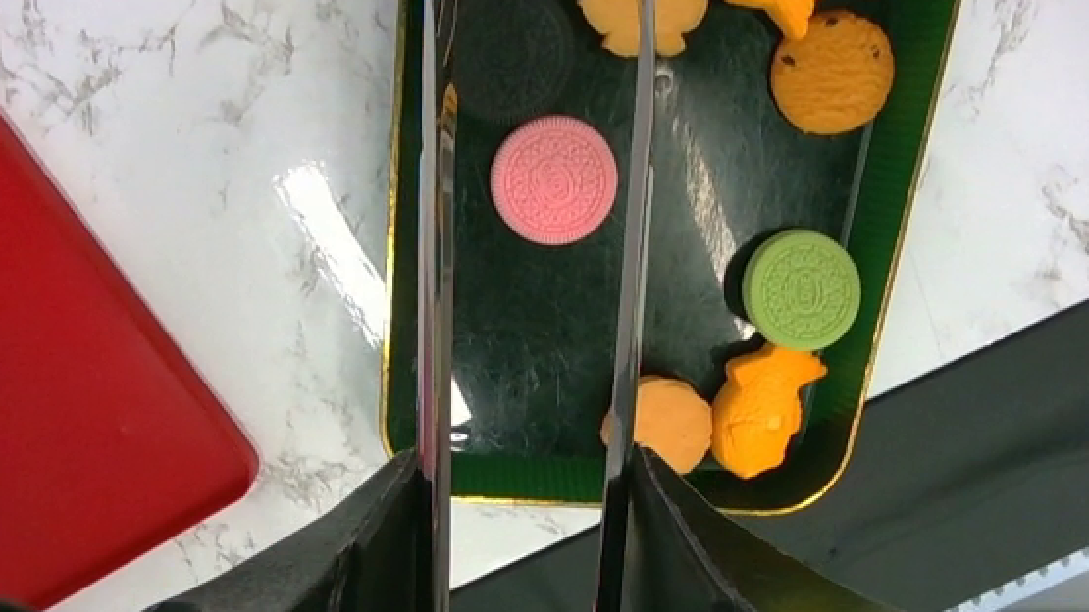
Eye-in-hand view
Is the pink cookie seen at (554, 177) more than 9 centimetres wide, edge to edge? True or false?
Answer: False.
From this vantage point, how far off is the dark cookie seen at (511, 46)? No need to be exact. Don't use digits.
Answer: Twenty-five centimetres.
Please report the distance between the lens and the pink cookie seen at (554, 177). No need to be exact. Don't use digits.
Answer: Twenty-seven centimetres.
